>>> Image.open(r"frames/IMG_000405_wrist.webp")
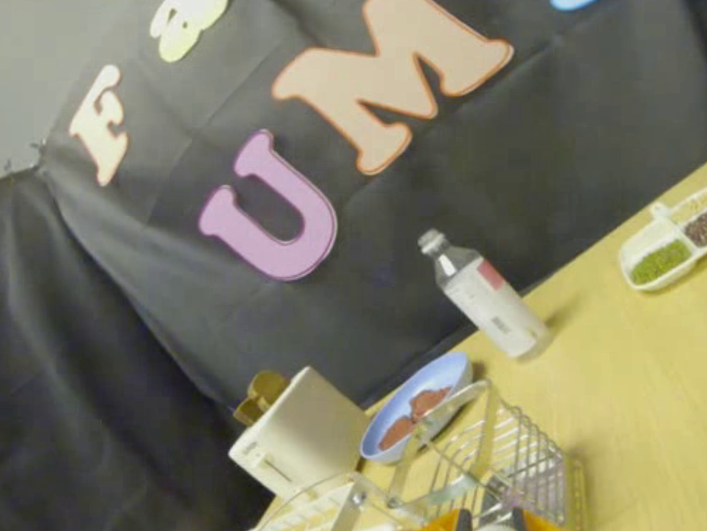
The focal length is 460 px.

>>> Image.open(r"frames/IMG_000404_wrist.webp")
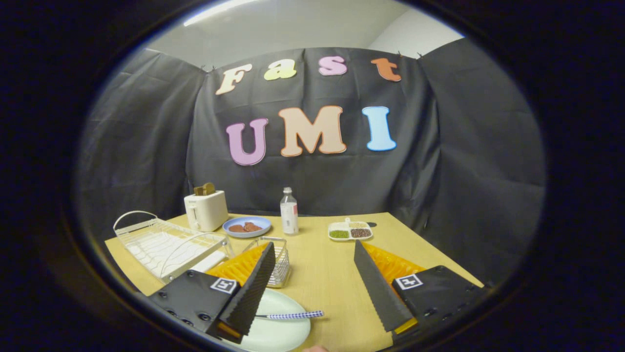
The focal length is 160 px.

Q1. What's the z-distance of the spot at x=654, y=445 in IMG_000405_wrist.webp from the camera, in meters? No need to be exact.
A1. 0.21

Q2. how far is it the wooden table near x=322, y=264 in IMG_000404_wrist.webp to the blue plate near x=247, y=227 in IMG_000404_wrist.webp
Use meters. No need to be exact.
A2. 0.37

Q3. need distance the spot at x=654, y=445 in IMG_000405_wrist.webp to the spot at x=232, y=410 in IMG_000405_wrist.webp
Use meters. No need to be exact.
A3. 1.03

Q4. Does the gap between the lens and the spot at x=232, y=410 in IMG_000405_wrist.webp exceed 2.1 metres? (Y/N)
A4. N

